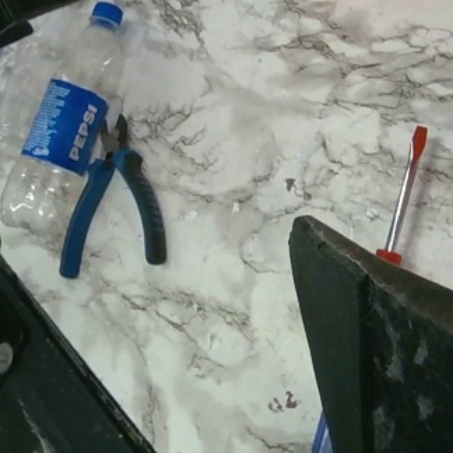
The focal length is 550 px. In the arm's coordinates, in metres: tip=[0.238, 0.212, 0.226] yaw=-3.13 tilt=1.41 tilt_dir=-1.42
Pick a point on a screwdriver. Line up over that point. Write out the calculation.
Screwdriver: pixel (418, 141)
Going straight down, the gripper lands at: (422, 329)
Offset right in the picture ≈ 0.025 m
Offset up in the picture ≈ 0.098 m
Picture right, in the arm's axes = (cos(yaw), sin(yaw)) = (cos(-3.13), sin(-3.13)) = (-1.000, -0.012)
Picture up, in the arm's axes = (-sin(yaw), cos(yaw)) = (0.012, -1.000)
Move = offset right × picture right + offset up × picture up = 0.025 × (-1.000, -0.012) + 0.098 × (0.012, -1.000) = (-0.024, -0.098) m
Target = tip + move = (0.238, 0.212) + (-0.024, -0.098) = (0.214, 0.114) m
Length of the move = √((-0.024)² + (-0.098)²) = 0.101 m
Lined up to begin with (within 0.02 m)? 0.101 ≥ 0.02, so no
